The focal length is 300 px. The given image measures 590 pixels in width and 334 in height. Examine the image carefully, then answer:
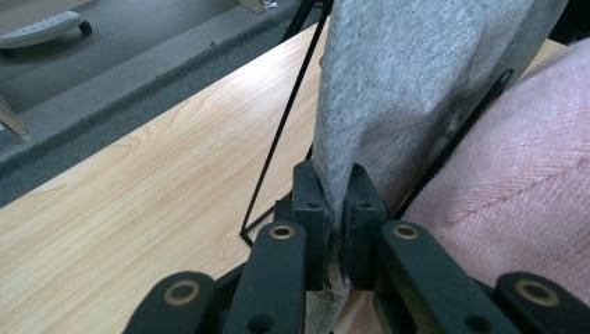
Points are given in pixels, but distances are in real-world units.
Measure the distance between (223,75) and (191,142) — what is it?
1.016 meters

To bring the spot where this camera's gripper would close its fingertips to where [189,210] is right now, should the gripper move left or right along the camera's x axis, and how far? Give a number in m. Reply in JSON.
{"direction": "left", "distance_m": 0.108}

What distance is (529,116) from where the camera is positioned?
96 mm

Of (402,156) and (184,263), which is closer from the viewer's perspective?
(402,156)

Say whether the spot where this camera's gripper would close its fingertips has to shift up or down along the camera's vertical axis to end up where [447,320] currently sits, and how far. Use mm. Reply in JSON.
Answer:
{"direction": "down", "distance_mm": 17}

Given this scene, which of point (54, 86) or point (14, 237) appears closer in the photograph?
point (14, 237)

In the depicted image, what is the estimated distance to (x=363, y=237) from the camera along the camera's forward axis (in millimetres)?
82

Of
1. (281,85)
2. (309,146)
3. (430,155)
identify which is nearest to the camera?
(430,155)

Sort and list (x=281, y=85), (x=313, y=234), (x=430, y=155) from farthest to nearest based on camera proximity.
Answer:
1. (x=281, y=85)
2. (x=430, y=155)
3. (x=313, y=234)

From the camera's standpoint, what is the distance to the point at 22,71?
4.209ft

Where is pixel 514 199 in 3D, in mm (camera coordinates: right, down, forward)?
(64, 9, 87)

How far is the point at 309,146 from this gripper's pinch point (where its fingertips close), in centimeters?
21.1

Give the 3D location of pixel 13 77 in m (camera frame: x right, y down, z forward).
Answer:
(-1.190, -0.379, 1.265)

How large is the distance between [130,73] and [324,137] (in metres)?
1.441

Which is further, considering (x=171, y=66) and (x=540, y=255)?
(x=171, y=66)

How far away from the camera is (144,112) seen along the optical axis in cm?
115.2

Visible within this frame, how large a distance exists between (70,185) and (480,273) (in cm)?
34.8

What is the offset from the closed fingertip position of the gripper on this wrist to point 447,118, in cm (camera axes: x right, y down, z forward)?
(6.4, -3.1, 3.1)

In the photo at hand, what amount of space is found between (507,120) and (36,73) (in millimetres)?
1708

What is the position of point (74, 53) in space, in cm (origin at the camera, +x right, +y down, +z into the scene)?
(-99.7, -51.2, 135.0)

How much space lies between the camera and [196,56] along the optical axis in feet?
4.373

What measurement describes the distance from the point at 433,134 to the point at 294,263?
0.114 metres

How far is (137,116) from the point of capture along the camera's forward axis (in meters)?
1.140

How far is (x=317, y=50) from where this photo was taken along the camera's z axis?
1.353ft

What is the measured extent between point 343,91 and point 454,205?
2.16 inches

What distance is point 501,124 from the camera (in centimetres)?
10.4

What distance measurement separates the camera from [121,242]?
0.264m
